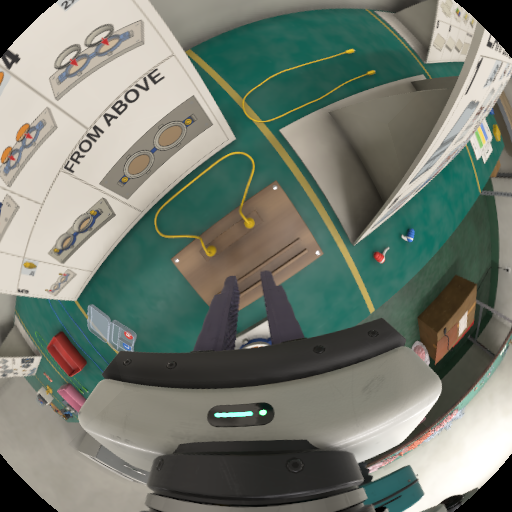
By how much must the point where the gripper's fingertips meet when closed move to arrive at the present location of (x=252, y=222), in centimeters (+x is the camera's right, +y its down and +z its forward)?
(0.2, -6.9, 2.1)

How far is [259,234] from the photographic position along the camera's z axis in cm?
25.3

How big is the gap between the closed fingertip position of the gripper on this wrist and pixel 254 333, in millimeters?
115

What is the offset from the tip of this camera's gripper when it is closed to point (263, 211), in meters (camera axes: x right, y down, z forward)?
(0.016, -0.087, 0.040)

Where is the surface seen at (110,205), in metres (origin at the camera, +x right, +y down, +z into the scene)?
(-0.179, -0.062, 0.188)

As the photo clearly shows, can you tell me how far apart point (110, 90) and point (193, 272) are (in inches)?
9.49

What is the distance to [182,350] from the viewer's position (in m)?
0.30

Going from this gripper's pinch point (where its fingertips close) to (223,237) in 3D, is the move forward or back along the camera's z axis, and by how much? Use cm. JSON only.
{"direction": "forward", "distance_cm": 3.7}

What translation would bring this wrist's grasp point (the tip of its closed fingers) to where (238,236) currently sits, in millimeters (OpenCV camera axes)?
(-16, -54, 37)

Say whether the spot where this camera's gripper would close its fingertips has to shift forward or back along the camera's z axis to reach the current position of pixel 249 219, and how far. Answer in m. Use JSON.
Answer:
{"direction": "forward", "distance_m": 0.021}

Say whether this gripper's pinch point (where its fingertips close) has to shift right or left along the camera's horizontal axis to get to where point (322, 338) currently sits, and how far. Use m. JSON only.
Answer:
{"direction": "right", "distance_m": 0.033}

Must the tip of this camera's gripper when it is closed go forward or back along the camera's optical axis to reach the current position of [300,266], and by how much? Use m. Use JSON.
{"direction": "forward", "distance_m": 0.059}

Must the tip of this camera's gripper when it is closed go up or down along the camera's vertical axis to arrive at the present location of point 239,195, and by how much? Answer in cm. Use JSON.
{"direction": "up", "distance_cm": 10.8}

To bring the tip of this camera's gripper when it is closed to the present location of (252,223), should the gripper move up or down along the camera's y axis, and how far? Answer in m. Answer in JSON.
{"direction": "up", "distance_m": 0.068}

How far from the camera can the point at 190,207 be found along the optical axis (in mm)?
245

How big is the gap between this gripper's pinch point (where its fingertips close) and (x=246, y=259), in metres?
0.06

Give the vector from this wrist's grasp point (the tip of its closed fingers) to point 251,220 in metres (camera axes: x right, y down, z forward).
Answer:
(0.001, -0.071, 0.021)

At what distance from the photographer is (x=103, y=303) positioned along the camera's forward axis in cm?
27.6
